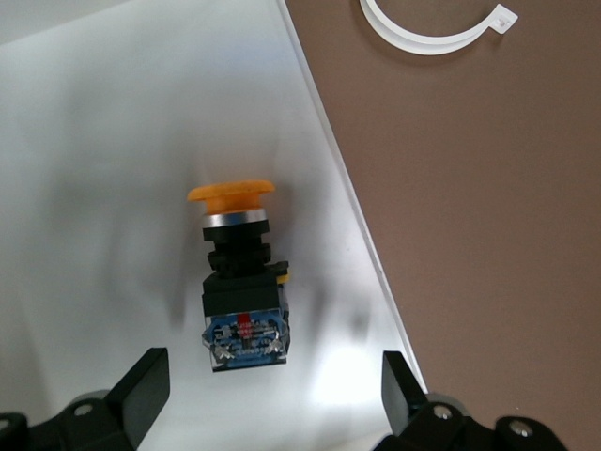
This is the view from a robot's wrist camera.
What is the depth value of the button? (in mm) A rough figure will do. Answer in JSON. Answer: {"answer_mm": 155}
